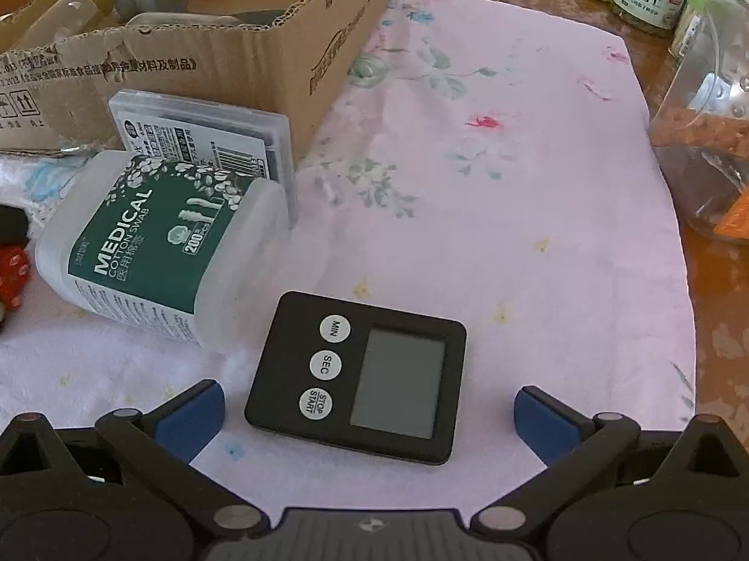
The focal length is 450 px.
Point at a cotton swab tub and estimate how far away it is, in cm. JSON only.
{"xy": [158, 245], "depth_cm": 13.2}
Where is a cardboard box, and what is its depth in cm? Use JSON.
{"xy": [278, 46], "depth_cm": 14.2}
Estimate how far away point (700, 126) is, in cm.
19.4
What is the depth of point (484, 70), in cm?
25.4
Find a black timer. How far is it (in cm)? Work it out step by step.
Location: (362, 374)
Edges: (261, 358), (458, 395)
Size in pixels = √((458 − 261)² + (395 − 358)²) = 200 px
Actual size ≈ 6.7 cm
Depth = focal length × actual size ÷ size in pixels = 450 × 6.7 ÷ 200 = 15.1 cm
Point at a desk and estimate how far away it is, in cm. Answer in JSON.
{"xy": [507, 172], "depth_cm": 20.5}
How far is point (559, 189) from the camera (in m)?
0.20
